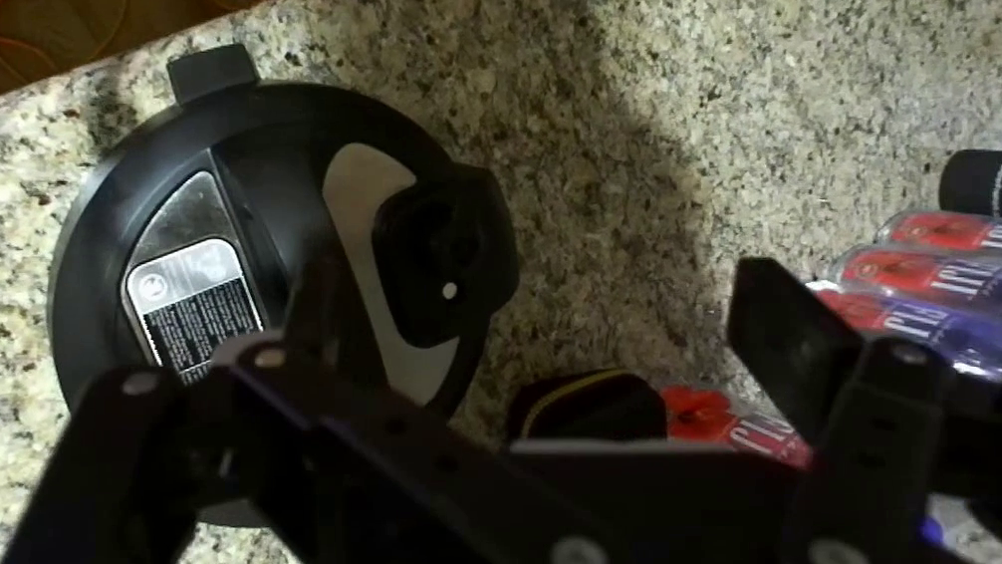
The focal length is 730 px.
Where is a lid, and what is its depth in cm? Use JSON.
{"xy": [289, 185], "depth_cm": 30.4}
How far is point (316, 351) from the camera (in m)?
0.124
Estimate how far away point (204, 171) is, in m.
0.306
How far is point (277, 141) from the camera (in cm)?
30.9
